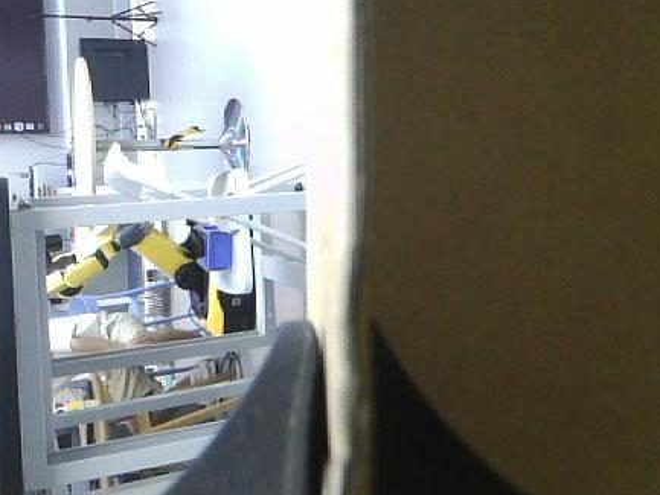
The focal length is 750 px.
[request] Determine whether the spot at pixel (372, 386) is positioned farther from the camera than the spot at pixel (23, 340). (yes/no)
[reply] no
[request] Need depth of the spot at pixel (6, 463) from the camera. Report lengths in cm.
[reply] 169 cm
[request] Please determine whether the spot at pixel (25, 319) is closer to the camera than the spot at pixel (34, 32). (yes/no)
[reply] yes
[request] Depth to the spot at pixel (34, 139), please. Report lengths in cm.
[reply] 498 cm
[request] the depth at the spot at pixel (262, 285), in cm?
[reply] 286 cm
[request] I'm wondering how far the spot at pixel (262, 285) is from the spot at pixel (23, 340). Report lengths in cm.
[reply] 124 cm
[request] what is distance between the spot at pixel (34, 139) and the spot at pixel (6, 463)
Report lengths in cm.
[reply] 372 cm
